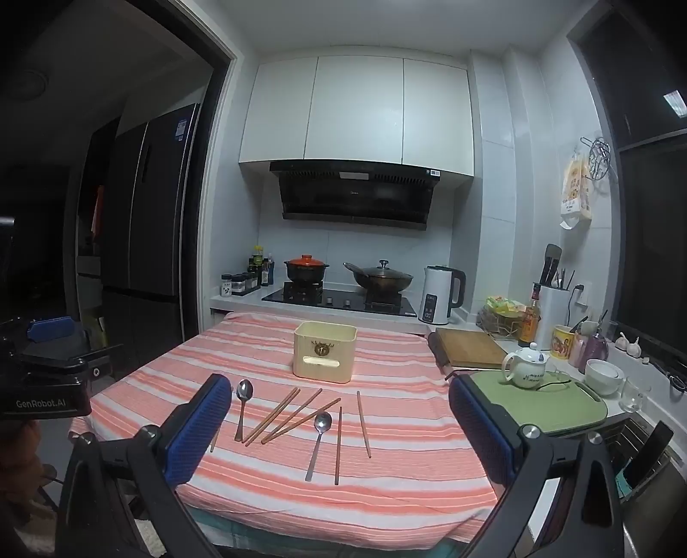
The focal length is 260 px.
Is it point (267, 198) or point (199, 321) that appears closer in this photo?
point (199, 321)

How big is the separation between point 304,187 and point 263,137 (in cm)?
38.3

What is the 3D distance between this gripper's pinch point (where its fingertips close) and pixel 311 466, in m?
0.362

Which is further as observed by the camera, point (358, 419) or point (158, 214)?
point (158, 214)

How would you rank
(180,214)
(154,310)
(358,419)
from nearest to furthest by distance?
(358,419), (180,214), (154,310)

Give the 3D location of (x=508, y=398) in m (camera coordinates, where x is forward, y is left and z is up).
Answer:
(0.472, -0.379, -0.229)

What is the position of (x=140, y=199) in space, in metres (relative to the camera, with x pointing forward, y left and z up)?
(1.118, 1.133, 0.554)

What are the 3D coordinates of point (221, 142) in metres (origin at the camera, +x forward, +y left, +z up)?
(1.035, 0.573, 0.750)

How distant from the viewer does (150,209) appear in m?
1.115

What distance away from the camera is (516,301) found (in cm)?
98.9

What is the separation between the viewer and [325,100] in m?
1.135

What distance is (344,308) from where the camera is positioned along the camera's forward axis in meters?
1.234

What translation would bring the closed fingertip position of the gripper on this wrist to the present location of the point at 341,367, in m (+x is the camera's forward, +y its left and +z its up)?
(0.545, -0.006, -0.147)

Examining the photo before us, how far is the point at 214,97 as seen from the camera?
0.927 meters

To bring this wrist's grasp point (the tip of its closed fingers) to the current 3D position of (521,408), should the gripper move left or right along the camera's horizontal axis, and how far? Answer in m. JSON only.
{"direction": "right", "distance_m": 0.393}

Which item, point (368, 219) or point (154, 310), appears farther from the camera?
point (368, 219)

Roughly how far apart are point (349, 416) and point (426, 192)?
1.247 meters

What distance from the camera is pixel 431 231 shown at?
5.122 ft

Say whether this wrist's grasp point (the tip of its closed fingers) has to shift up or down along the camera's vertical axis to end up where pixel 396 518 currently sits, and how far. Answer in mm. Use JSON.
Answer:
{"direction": "down", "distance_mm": 283}

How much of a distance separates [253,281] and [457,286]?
1.091m

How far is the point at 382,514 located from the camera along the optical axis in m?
0.281

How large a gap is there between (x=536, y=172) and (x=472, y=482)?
117.4cm

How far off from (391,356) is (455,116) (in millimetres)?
1254

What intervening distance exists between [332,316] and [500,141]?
119.5 cm

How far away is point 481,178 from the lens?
102.6 cm

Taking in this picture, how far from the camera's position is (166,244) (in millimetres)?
1131

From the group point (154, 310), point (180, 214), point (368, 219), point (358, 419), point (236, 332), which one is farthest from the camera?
point (368, 219)
